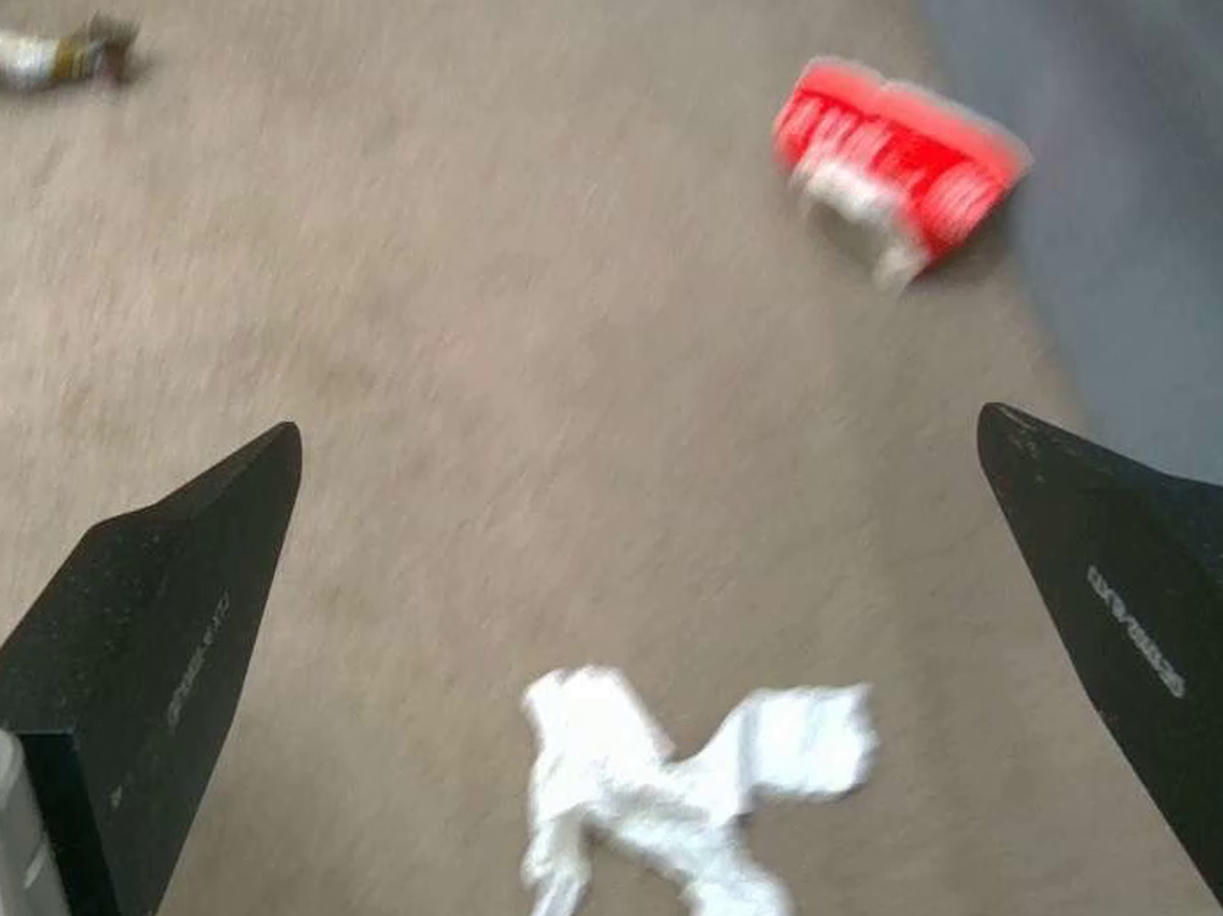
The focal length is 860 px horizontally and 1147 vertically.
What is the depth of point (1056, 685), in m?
0.41
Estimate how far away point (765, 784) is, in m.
0.39
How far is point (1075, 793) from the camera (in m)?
0.38
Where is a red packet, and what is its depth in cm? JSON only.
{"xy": [900, 159], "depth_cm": 60.4}
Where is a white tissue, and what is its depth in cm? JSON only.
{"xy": [606, 777], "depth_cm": 39.1}
